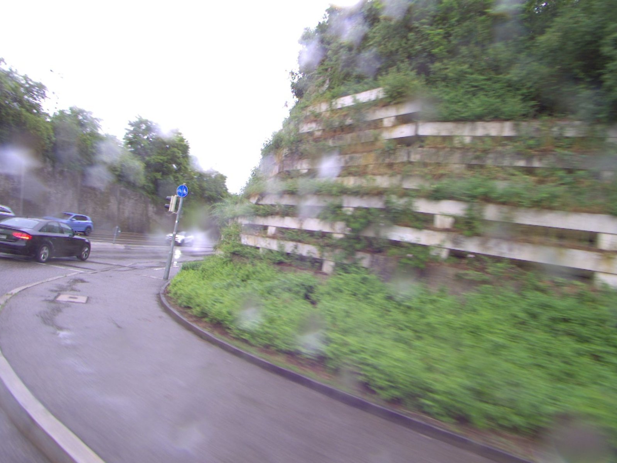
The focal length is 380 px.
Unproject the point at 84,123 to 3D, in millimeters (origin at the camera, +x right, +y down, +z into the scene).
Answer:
(-20256, -9391, 33425)

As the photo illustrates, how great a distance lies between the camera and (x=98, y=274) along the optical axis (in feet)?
37.8

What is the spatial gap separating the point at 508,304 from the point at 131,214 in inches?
1685

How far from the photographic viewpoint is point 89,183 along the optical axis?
35.0 meters

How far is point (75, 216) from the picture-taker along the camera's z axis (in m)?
28.0

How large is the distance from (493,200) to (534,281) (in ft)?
4.96

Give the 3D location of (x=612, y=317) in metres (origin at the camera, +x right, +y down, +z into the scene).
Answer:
(3.80, 1.04, 4.98)

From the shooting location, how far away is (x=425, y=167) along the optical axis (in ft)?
26.5

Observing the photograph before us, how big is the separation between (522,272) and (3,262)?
13083 mm

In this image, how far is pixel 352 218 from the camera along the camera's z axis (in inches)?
305

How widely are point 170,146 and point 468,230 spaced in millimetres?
49379

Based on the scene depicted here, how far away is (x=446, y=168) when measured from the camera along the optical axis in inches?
300

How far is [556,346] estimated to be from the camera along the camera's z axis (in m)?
4.91

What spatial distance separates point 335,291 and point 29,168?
31120mm

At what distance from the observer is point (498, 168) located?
7395 mm

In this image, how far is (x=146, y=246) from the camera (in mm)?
30549

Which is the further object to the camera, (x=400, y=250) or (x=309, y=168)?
(x=309, y=168)

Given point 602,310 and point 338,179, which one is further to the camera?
point 338,179

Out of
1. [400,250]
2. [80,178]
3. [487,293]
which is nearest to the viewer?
[487,293]

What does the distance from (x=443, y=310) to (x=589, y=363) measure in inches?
68.9

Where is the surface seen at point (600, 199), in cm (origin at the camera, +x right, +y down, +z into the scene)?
(459, -48, 630)

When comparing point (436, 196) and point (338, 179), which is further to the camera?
point (338, 179)

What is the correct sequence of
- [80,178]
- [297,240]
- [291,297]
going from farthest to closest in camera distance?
[80,178], [297,240], [291,297]
